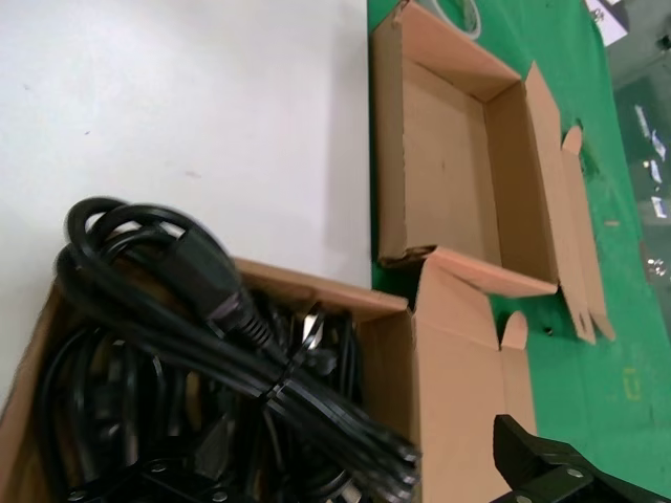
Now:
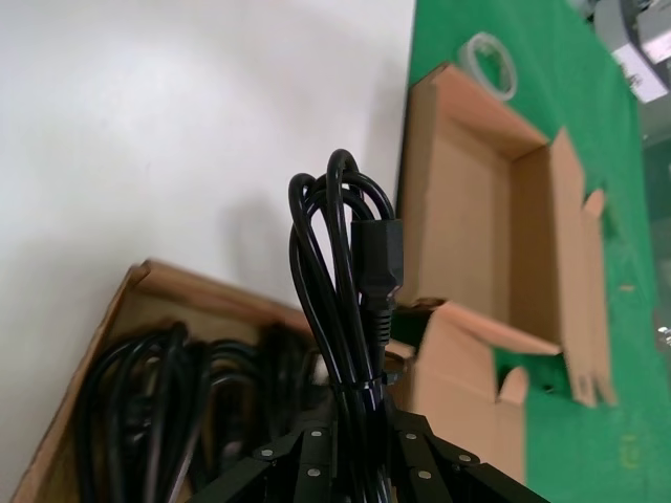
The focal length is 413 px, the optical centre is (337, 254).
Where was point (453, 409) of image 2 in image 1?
[456, 361]
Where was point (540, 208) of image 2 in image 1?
[520, 146]
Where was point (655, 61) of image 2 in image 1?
[612, 2]
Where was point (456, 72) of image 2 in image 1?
[419, 7]
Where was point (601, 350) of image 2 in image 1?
[594, 287]
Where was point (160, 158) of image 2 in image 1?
[101, 124]
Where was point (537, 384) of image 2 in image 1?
[537, 327]
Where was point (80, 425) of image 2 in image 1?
[41, 428]
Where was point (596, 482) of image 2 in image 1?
[603, 417]
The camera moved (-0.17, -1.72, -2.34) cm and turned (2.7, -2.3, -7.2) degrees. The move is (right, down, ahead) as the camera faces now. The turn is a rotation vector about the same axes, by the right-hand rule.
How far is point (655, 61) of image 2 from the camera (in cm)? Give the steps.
Same point in image 1: (612, 2)
Lens distortion: small
Corrected for the turn = (612, 2) rotated by (-2.7, 2.3, 7.2) degrees = (658, 58)
Disparity in x = 658 − 655 = 3 px, too small to triangulate
Depth ≈ 263.3 cm
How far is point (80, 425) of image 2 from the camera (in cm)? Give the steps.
Same point in image 1: (41, 428)
Lens distortion: small
Corrected for the turn = (41, 428) rotated by (-2.7, 2.3, 7.2) degrees = (40, 409)
Disparity in x = 40 − 80 = -40 px
Pixels from centre = 40 − 337 = -297 px
Depth = (focal length × move right − pixels from centre × move ahead) ÷ disparity = (413 × (-0.17) − (-297) × (-2.34)) ÷ (-40) = (-70.21 − 694.98) ÷ (-40) = -765.19 ÷ (-40) = 19.1 cm
